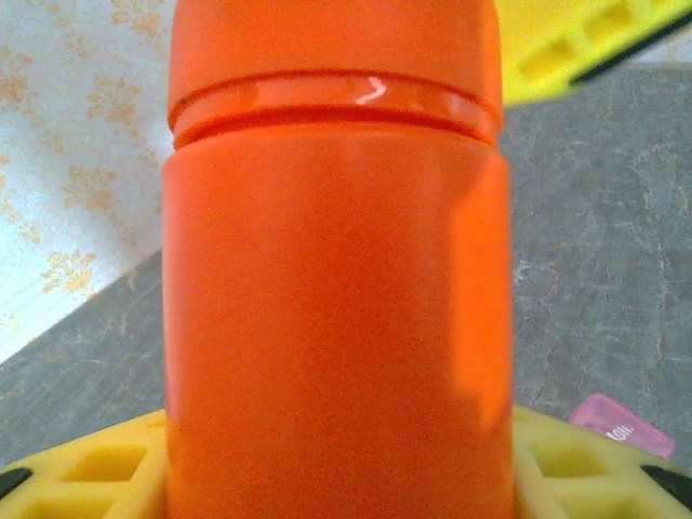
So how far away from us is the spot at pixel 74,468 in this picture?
6.3cm
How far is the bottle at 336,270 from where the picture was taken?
5.0cm
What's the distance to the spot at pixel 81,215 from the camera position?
44.9cm
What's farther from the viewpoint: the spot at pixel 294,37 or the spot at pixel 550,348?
the spot at pixel 550,348
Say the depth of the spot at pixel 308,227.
5.0cm
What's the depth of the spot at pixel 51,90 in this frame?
40.0cm
